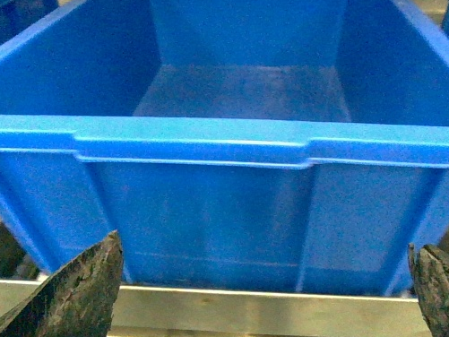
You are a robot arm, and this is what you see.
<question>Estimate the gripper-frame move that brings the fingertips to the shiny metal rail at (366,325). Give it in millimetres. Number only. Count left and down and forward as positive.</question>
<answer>(-92, 167, 101)</answer>
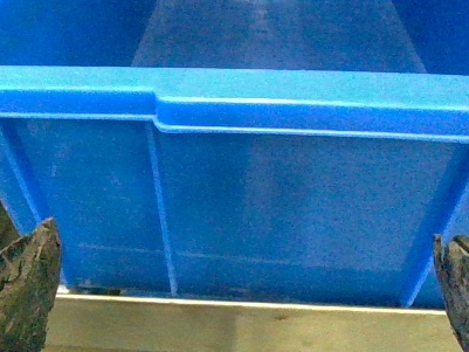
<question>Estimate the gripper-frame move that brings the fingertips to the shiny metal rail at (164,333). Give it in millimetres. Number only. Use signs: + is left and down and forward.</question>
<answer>(35, 167, 106)</answer>
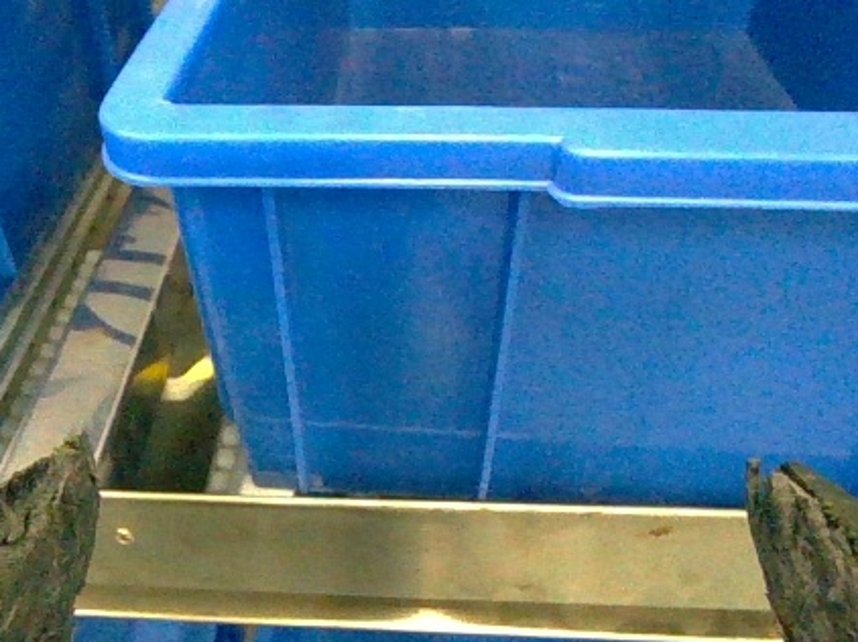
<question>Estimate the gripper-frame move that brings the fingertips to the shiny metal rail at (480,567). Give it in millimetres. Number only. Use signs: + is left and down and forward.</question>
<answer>(-34, 145, 116)</answer>
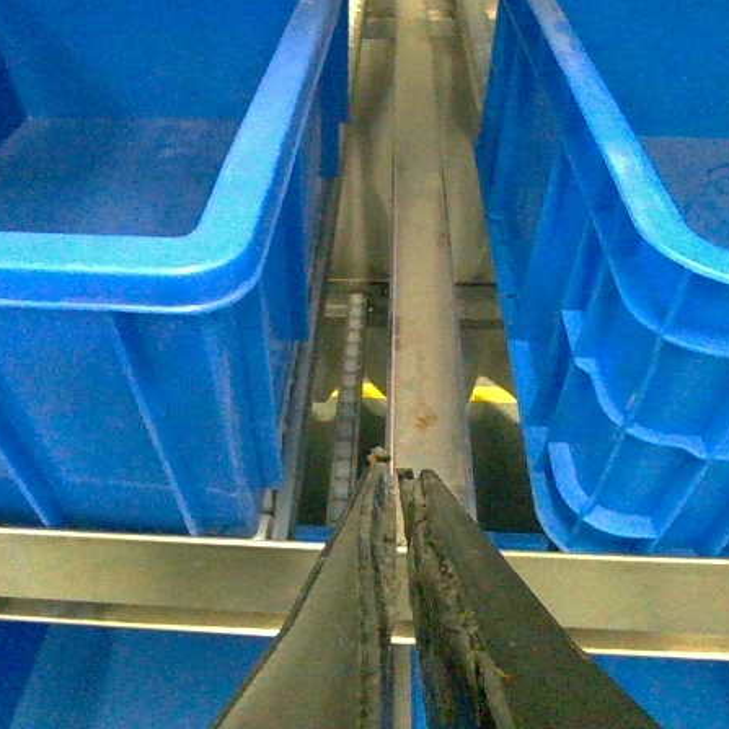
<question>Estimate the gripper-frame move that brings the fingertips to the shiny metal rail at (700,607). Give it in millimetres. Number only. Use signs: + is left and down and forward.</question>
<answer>(-141, 163, 105)</answer>
